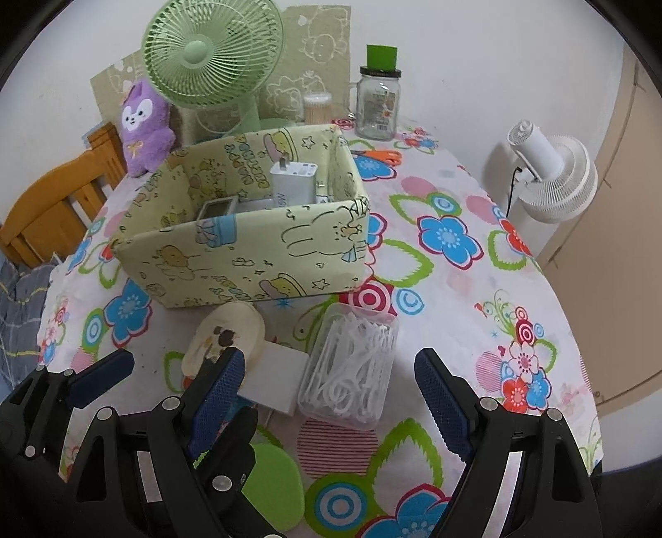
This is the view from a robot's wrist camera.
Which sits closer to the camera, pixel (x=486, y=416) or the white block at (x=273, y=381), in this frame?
Pixel (x=486, y=416)
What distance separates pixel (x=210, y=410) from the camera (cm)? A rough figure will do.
8 centimeters
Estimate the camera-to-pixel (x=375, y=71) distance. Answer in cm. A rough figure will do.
31 centimeters
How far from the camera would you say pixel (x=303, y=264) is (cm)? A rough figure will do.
18 centimeters
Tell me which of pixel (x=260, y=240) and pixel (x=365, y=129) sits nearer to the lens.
Pixel (x=260, y=240)
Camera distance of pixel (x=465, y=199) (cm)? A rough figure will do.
31 centimeters
